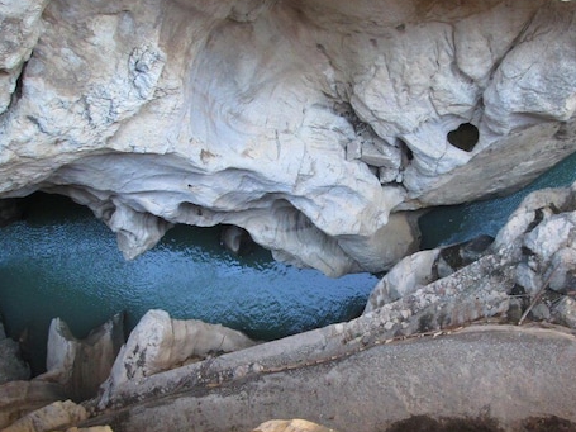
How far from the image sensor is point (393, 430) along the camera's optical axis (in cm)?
396

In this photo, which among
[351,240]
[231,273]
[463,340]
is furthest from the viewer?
[231,273]

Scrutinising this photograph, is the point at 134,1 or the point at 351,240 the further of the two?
the point at 351,240

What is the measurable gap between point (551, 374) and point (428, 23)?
96.5 inches

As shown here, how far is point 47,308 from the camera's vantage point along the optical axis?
7.72 metres

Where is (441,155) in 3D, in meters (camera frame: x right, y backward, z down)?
(1.21, -5.46, -0.48)

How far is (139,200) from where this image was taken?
5802mm

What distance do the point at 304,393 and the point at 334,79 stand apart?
95.3 inches

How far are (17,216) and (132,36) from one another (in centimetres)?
418

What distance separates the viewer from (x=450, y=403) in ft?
12.5

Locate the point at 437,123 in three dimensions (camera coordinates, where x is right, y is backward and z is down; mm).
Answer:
(1156, -5370, -715)

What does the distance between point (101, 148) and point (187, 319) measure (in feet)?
7.53

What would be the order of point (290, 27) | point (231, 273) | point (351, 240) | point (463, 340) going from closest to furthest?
point (463, 340)
point (290, 27)
point (351, 240)
point (231, 273)

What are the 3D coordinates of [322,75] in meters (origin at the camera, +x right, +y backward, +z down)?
(0.27, -5.44, -1.07)

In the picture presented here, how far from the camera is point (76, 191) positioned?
20.3ft

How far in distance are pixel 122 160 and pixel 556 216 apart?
3.04 metres

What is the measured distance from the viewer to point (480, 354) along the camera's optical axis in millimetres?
3835

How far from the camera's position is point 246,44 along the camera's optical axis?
5038 millimetres

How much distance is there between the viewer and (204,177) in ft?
18.1

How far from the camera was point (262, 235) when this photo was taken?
21.2 ft

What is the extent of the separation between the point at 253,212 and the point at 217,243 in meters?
1.13

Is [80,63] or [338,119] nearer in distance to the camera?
[80,63]

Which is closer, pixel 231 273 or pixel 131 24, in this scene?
pixel 131 24
